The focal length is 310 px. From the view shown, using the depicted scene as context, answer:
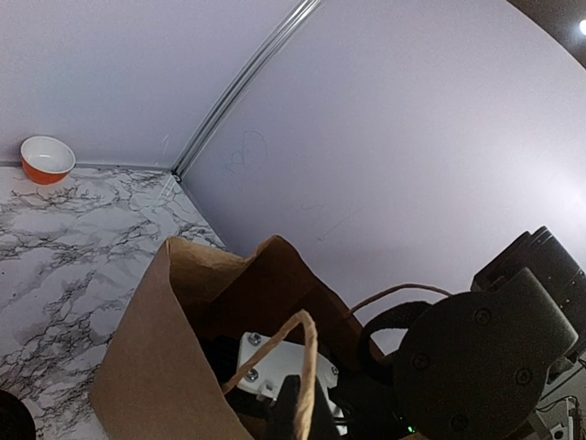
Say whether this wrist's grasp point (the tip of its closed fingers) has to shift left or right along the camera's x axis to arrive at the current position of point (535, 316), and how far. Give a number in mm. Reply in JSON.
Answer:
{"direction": "right", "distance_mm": 80}

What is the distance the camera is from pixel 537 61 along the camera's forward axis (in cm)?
48.3

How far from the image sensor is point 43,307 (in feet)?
1.05

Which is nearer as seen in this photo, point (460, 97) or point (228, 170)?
point (460, 97)

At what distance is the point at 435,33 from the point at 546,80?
0.915 feet

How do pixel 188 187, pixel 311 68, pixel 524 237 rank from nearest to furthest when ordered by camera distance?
pixel 524 237 → pixel 311 68 → pixel 188 187

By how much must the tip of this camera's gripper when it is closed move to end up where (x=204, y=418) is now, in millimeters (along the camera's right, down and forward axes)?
(-50, 47, 42)

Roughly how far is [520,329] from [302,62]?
2.553 ft

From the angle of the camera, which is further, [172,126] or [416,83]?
[172,126]

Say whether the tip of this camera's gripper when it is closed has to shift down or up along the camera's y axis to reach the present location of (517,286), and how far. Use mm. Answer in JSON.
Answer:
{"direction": "up", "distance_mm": 32}

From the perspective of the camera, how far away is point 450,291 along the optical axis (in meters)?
0.62

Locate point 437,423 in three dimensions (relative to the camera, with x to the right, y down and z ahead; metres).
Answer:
(0.047, 0.067, 0.082)

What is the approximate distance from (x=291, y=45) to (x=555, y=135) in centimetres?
67.9

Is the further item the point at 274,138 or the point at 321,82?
the point at 274,138

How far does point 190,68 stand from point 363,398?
2.390 feet

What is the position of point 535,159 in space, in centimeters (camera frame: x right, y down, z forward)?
(50.6, -14.1, 51.9)

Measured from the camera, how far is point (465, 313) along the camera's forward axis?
0.09 metres

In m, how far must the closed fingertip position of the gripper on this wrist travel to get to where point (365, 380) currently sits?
0.09

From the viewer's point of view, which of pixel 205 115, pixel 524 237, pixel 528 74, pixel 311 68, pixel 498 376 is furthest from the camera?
pixel 205 115

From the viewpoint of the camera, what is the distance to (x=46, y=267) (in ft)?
1.20

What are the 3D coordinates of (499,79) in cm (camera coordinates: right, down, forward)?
(44.2, -32.2, 53.0)

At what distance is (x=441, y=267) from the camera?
62.5cm

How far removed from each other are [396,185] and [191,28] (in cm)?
56.5

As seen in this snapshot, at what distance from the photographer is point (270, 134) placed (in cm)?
76.7

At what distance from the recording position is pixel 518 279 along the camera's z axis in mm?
91

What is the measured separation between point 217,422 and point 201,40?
0.71 m

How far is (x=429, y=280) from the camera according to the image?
63.6 centimetres
